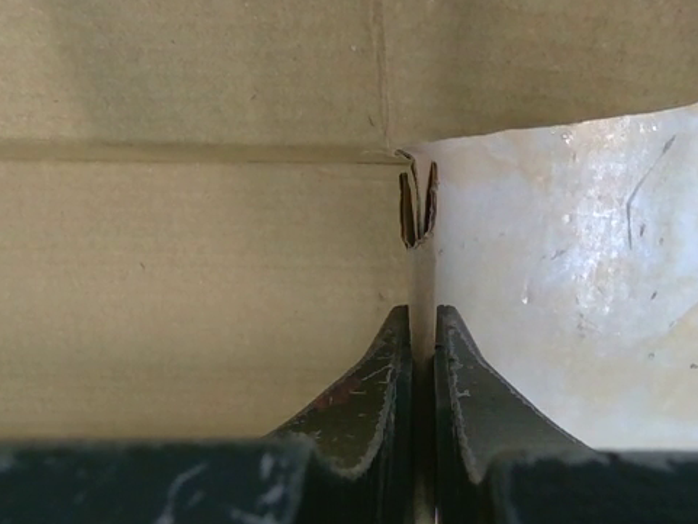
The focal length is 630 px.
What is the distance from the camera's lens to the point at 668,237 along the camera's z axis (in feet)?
0.512

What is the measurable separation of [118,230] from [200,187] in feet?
0.082

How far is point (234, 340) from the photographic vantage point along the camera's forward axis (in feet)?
0.578

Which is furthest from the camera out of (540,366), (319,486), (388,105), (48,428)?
(48,428)

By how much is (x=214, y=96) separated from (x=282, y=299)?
0.054m

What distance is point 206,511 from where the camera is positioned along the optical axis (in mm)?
33

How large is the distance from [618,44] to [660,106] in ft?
0.065

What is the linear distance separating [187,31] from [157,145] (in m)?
0.029

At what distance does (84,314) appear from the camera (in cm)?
17.9

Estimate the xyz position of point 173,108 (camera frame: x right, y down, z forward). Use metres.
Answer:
(-0.041, -0.037, 0.155)

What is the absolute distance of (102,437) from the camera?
0.626 ft

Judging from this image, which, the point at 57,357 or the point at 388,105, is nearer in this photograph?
the point at 388,105

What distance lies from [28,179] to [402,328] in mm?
107

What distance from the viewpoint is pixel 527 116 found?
0.146 m

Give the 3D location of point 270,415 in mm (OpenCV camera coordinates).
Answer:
(-21, 43, 182)

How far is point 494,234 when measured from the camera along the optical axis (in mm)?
163

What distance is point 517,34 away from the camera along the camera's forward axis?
135mm

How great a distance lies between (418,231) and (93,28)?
0.295 ft

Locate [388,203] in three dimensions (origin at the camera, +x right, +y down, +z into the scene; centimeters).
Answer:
(1.0, -1.5, 16.1)

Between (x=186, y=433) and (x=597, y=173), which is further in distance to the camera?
(x=186, y=433)

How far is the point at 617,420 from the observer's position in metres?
0.173

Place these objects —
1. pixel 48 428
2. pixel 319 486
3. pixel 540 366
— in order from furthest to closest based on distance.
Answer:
1. pixel 48 428
2. pixel 540 366
3. pixel 319 486

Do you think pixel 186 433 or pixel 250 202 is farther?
pixel 186 433
